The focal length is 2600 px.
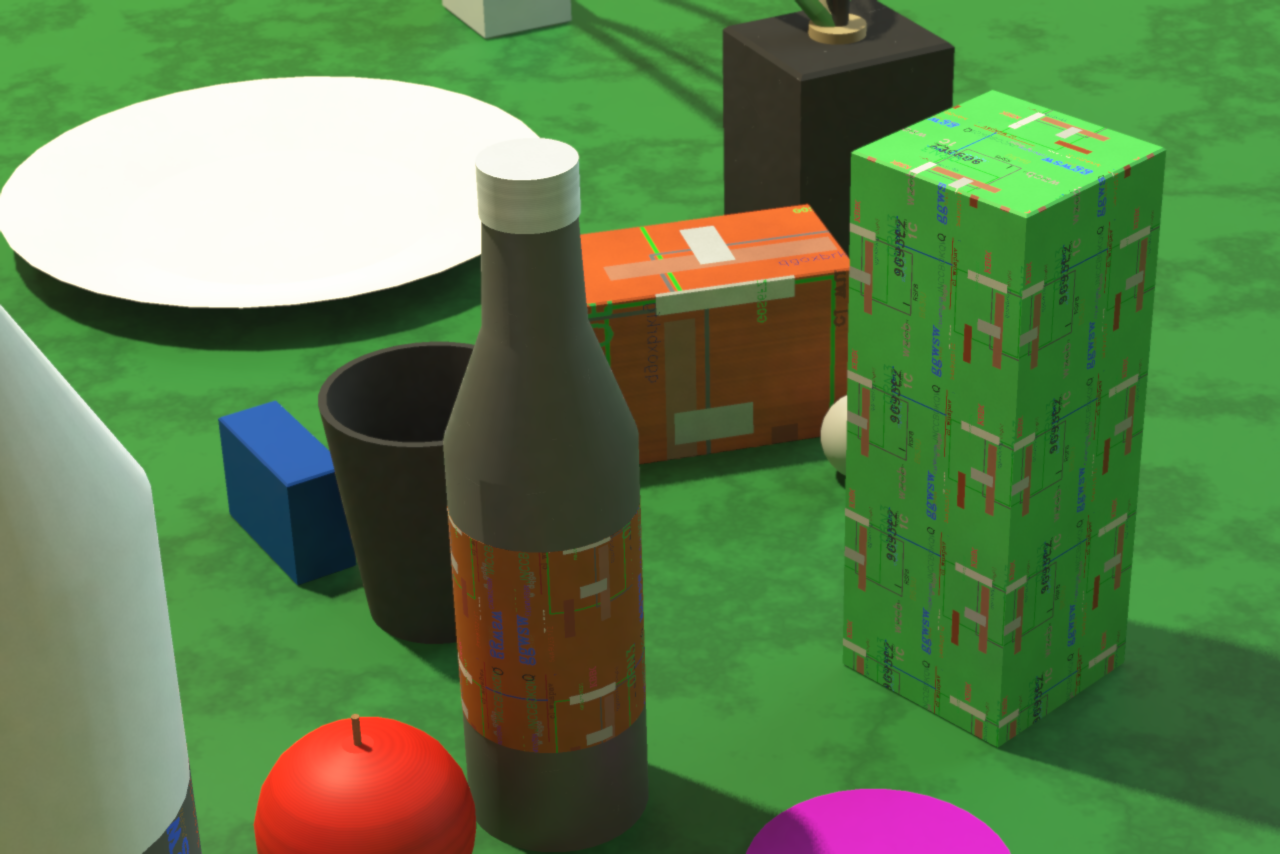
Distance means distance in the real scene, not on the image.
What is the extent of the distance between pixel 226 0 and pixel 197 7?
0.019m

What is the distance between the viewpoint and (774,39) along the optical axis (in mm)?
1149

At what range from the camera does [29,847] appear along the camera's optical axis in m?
0.578

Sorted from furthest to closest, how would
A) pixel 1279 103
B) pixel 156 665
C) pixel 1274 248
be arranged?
pixel 1279 103
pixel 1274 248
pixel 156 665

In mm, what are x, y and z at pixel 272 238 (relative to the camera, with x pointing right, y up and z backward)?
(-175, 90, -1237)

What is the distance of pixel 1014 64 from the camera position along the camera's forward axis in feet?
4.640

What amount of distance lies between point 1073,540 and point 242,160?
59.3 cm

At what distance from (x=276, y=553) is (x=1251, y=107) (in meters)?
0.624

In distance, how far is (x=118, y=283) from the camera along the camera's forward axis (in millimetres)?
1172

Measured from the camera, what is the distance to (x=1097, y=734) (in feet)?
2.912

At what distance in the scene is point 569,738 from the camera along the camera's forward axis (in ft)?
2.684

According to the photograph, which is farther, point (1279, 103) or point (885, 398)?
point (1279, 103)

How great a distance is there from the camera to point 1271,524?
3.285 ft

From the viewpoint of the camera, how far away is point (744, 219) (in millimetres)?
1074

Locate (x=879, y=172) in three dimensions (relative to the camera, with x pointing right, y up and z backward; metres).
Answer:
(0.076, 0.081, -0.822)

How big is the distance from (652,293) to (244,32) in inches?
21.65

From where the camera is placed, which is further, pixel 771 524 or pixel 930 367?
pixel 771 524

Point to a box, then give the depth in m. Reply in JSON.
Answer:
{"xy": [285, 492], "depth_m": 0.961}
